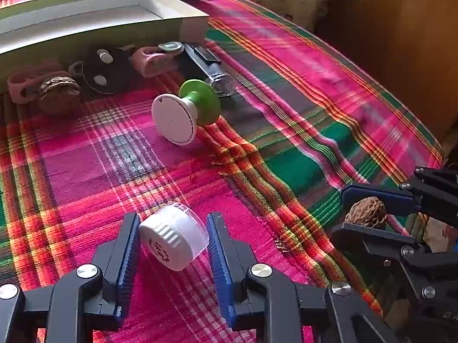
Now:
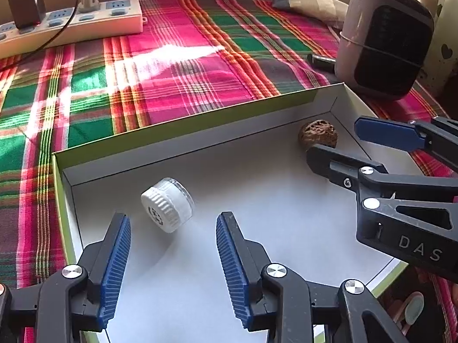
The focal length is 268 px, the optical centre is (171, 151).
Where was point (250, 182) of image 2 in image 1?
[62, 27]
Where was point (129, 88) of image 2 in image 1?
hidden
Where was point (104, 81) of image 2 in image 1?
out of view
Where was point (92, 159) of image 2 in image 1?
out of view
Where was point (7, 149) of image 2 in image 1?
out of view
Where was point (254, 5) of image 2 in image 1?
out of view
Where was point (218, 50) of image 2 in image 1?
out of view
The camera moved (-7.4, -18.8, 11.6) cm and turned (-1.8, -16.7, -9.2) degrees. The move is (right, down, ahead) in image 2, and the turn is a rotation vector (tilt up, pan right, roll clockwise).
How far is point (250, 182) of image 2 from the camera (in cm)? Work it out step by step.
Match in image 1: (62, 27)
Lens distortion: too large to triangulate
Depth: about 17.4 cm
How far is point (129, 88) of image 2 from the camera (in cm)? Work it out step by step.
Match in image 1: hidden, so can't triangulate
Depth: about 23.5 cm
